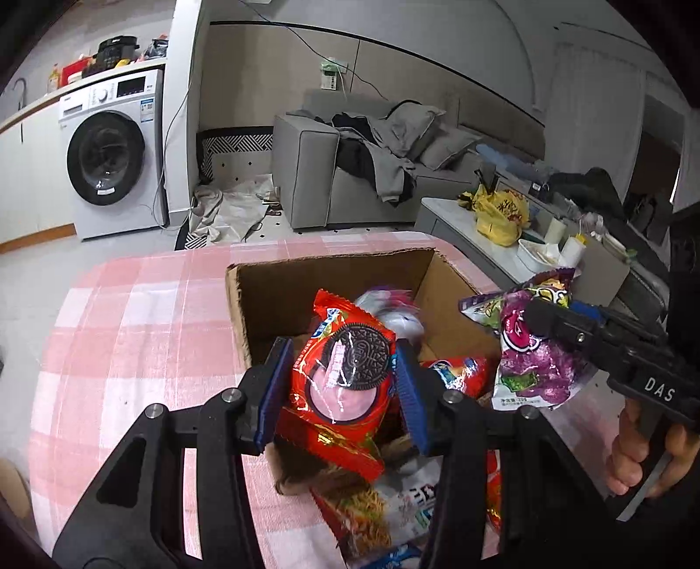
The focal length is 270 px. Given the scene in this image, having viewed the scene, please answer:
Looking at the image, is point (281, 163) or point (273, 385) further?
point (281, 163)

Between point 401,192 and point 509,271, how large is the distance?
876 mm

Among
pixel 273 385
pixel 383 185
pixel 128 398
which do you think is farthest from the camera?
pixel 383 185

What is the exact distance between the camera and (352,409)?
0.329 ft

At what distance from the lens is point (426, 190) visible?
6.363 feet

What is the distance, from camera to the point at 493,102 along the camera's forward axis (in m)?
2.757

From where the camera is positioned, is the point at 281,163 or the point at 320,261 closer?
the point at 320,261

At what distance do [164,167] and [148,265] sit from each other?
124.8 centimetres

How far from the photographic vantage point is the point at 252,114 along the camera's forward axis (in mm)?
1995

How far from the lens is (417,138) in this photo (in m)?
1.993

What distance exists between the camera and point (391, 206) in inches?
65.39

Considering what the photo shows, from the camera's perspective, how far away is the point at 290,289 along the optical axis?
284 millimetres

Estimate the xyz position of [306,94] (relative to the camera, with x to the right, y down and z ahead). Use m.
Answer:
(-0.341, -1.617, 2.049)

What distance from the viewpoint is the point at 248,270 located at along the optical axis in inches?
9.93

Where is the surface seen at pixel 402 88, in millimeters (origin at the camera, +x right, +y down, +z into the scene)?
(627, -1959, 2333)

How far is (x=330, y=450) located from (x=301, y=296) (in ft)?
0.695

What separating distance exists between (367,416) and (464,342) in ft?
0.803

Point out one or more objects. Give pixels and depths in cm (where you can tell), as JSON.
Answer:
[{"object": "pink checked cloth", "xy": [131, 333], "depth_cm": 29.6}, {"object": "open cardboard box", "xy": [245, 302]}, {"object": "noodle packet", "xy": [363, 517]}, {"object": "red cookie pack", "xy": [346, 377], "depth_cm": 10.7}]
